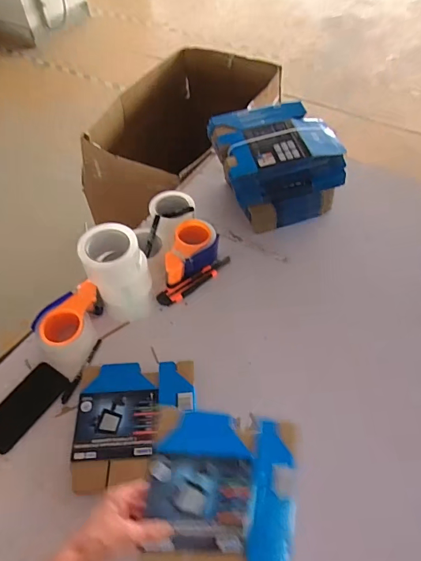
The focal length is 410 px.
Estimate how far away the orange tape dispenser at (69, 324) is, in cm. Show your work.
Edges: (99, 293), (45, 360)
Actual size across the view ≈ 16.8 cm
Apparent size = √((99 - 45)² + (360 - 293)²) = 86 px
Distance = focal length · actual size / apparent size = 410 · 16.8 / 86 = 80.1 cm
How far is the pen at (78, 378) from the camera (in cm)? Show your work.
Edges: (101, 339), (61, 404)
Actual size across the view ≈ 14.6 cm
Apparent size = √((101 - 61)² + (404 - 339)²) = 76 px
Distance = focal length · actual size / apparent size = 410 · 14.6 / 76 = 78.8 cm
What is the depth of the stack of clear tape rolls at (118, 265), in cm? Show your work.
Edges: (96, 225), (140, 318)
Actual size across the view ≈ 20.0 cm
Apparent size = √((140 - 96)² + (318 - 225)²) = 103 px
Distance = focal length · actual size / apparent size = 410 · 20.0 / 103 = 79.6 cm
